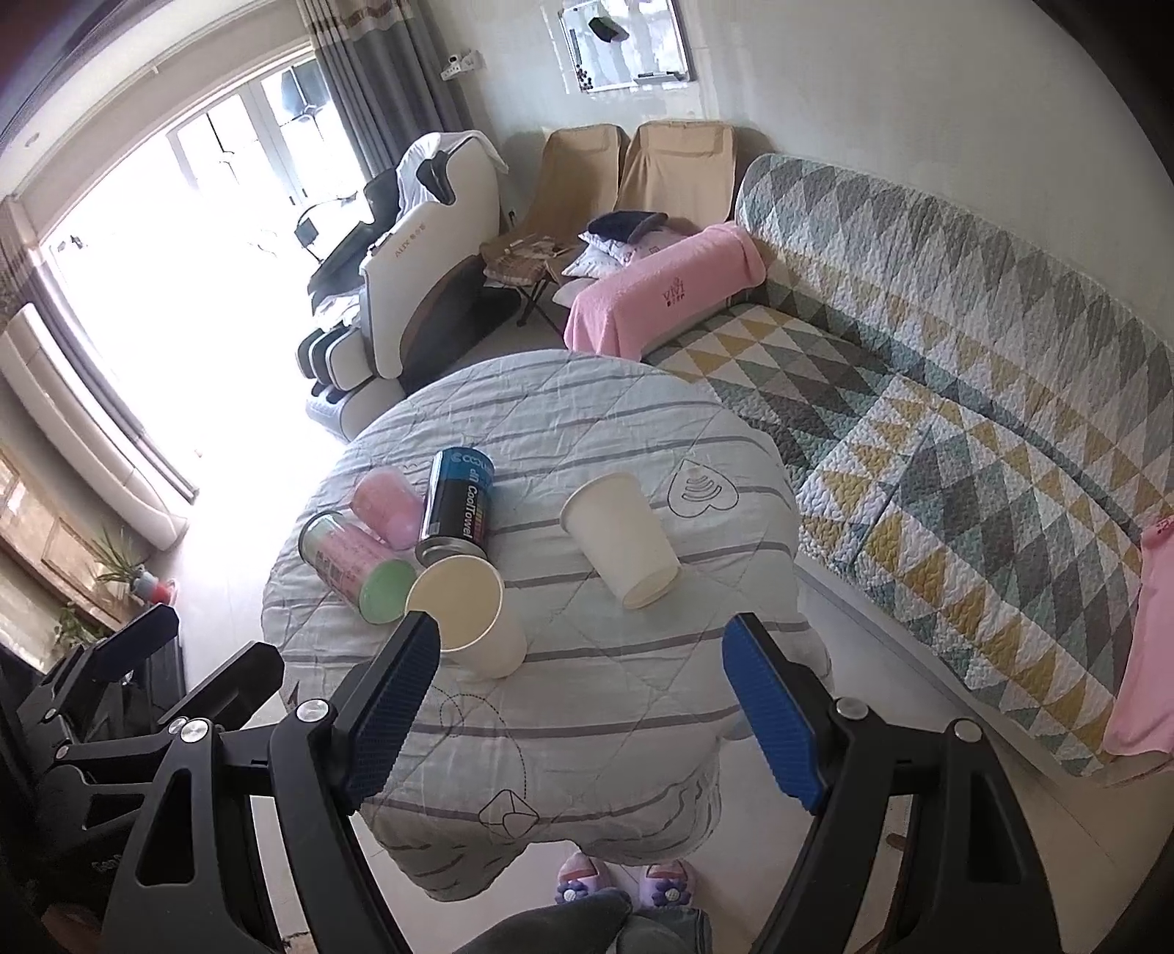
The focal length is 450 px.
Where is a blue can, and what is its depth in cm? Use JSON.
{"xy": [462, 472], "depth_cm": 41.1}
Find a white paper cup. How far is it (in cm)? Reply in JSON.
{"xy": [609, 518], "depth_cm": 33.8}
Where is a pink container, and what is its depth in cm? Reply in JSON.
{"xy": [389, 505], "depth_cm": 41.1}
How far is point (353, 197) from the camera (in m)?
1.73
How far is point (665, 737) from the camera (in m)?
0.29
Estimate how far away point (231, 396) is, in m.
2.23
